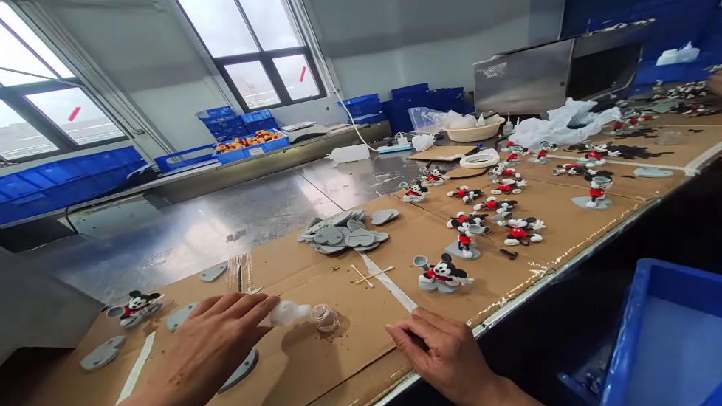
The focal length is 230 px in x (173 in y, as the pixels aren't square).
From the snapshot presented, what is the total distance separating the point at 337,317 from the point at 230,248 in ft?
1.39

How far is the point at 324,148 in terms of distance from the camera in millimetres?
1334

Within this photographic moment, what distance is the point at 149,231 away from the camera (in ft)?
4.06

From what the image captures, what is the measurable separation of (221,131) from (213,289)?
9.242ft

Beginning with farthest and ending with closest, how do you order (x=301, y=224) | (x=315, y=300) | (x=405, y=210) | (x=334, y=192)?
(x=334, y=192), (x=301, y=224), (x=405, y=210), (x=315, y=300)

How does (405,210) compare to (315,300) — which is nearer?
(315,300)

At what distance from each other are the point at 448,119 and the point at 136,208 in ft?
5.31

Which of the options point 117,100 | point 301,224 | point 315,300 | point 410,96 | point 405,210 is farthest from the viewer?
point 410,96

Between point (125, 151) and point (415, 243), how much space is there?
1.76 m

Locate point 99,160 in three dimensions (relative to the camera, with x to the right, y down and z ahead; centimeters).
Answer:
(-138.6, -30.5, 121.8)

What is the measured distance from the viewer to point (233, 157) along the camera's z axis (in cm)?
122.4

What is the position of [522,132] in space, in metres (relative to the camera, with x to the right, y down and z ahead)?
(0.533, -0.310, 0.727)

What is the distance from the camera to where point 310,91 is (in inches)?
119.54

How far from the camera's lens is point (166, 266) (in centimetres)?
63.4

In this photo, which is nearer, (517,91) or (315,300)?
(315,300)

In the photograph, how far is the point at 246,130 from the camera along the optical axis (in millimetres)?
2700

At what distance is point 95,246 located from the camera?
4.235 feet

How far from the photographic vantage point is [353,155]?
1.06 meters

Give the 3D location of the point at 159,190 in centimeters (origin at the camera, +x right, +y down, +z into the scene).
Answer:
(-111.2, -9.8, 128.5)

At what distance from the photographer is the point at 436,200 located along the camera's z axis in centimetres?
58.0

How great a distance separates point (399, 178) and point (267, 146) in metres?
0.85

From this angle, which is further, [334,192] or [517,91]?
[517,91]

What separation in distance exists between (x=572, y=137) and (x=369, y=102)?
9.883ft
